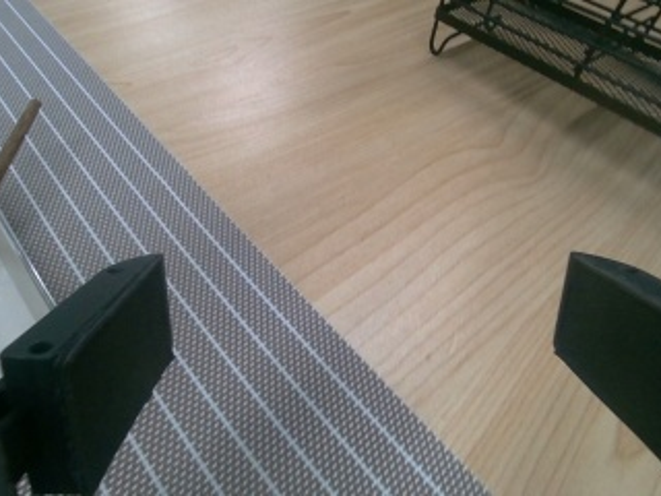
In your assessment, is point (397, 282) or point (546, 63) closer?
point (397, 282)

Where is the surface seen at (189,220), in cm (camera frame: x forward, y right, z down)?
(19.4, -6.2, -1.2)

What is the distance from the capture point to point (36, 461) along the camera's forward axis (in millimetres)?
59

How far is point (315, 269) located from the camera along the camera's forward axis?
18.6cm

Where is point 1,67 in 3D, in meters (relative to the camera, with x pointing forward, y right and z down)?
(0.247, -0.188, -0.103)

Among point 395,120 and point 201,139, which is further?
point 395,120

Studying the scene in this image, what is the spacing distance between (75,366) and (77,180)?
17.0 centimetres

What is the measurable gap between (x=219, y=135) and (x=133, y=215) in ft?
0.214

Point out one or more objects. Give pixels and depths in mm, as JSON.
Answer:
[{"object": "woven grey placemat", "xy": [217, 342], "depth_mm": 161}]

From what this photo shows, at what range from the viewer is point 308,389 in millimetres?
154

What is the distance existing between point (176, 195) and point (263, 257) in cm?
5.3

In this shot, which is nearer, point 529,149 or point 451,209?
point 451,209

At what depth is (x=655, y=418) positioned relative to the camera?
0.241ft

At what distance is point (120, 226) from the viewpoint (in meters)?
0.187

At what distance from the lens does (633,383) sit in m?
0.078

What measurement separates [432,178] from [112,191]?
0.153 meters

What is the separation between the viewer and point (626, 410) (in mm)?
79

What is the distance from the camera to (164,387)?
0.149m
